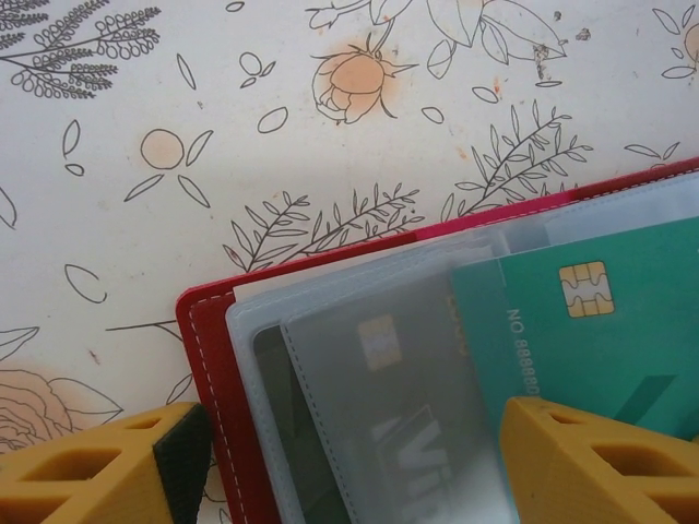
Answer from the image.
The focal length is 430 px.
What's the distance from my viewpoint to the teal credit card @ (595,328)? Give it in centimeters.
9.0 centimeters

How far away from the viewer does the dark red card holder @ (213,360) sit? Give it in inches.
3.8 inches

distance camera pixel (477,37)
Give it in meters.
0.110 meters

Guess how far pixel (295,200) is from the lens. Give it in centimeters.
10.2 centimeters

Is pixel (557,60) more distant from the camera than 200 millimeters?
nope

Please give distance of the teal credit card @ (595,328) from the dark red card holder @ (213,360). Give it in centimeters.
8.3 centimeters

